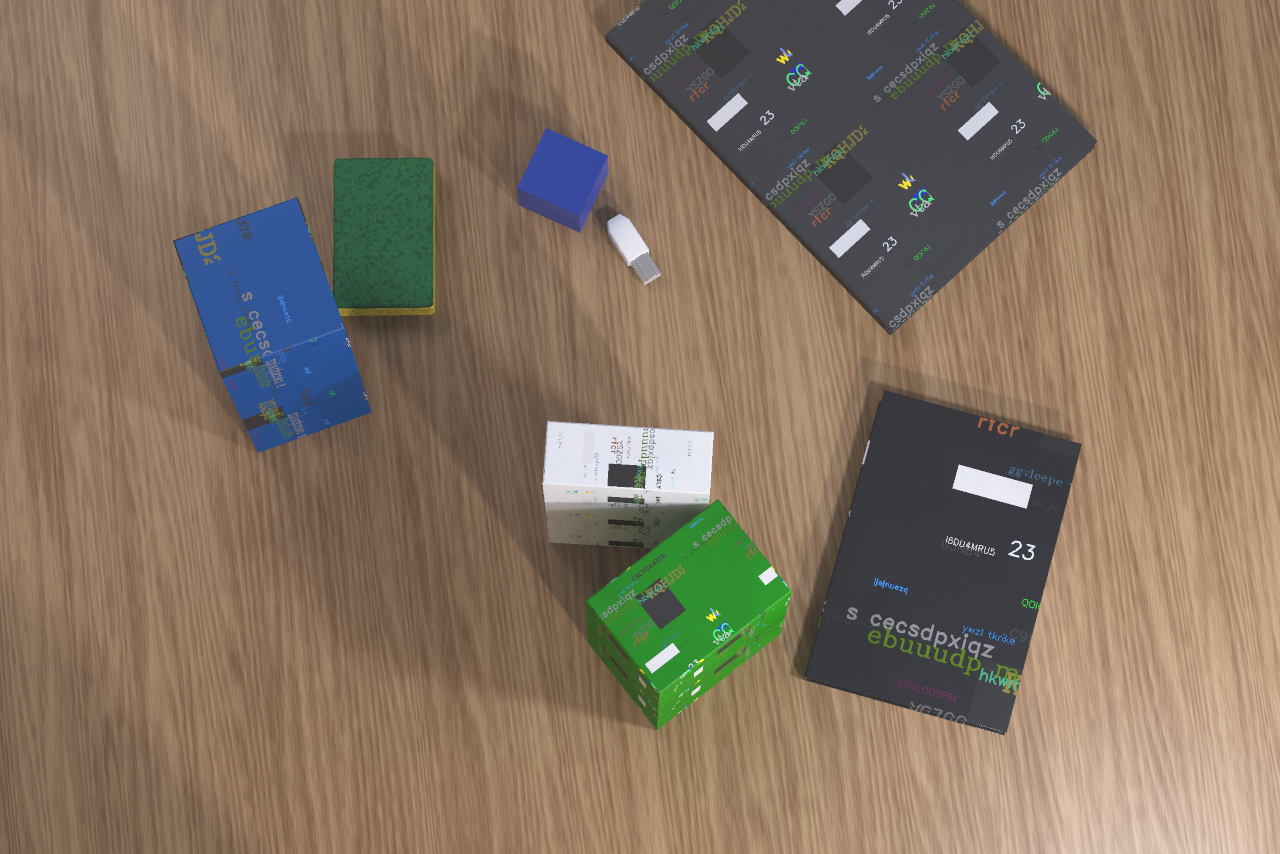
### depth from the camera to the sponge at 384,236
2.22m.

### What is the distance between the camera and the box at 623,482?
2.03m.

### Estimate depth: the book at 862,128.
2.25m.

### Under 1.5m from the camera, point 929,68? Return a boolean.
False

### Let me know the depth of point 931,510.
2.20m.

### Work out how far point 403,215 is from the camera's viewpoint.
2.23m.

